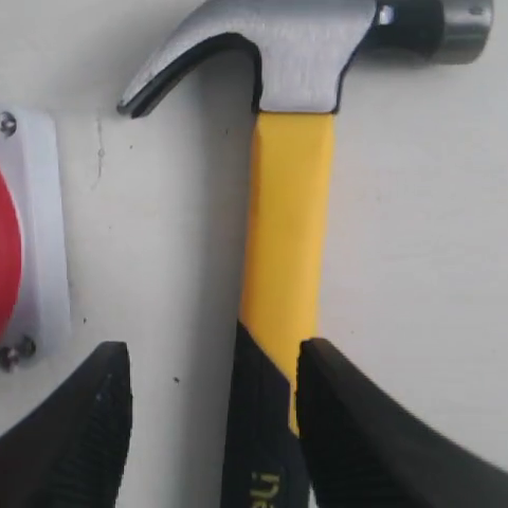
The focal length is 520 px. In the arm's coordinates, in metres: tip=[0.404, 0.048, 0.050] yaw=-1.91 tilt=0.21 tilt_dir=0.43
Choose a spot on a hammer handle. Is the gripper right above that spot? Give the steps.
Hammer handle: pixel (264, 471)
Where the gripper would land: (235, 302)
Gap right in the picture ≈ 0.012 m
Gap up in the picture ≈ -0.052 m
Picture right, in the arm's axes = (cos(yaw), sin(yaw)) = (cos(-1.91), sin(-1.91)) = (-0.333, -0.943)
Picture up, in the arm's axes = (-sin(yaw), cos(yaw)) = (0.943, -0.333)
Move = gap right × picture right + gap up × picture up = 0.012 × (-0.333, -0.943) + (-0.052) × (0.943, -0.333) = (-0.053, 0.006) m
Target = tip + move = (0.404, 0.048) + (-0.053, 0.006) = (0.351, 0.054) m
Distance to move = √((-0.053)² + 0.006²) = 0.053 m
Lined up (within 0.02 m)? 0.053 ≥ 0.02, so no
